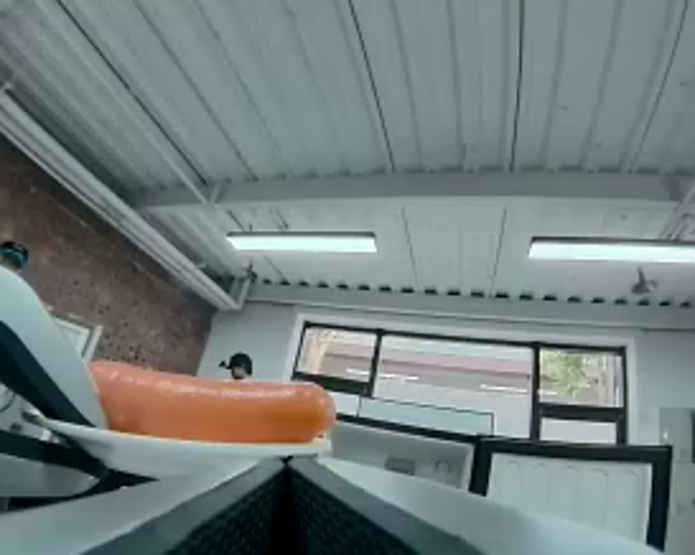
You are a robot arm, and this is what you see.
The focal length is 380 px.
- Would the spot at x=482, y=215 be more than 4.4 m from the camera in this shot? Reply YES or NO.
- NO
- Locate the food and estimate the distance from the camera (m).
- x=207, y=403, 0.15 m
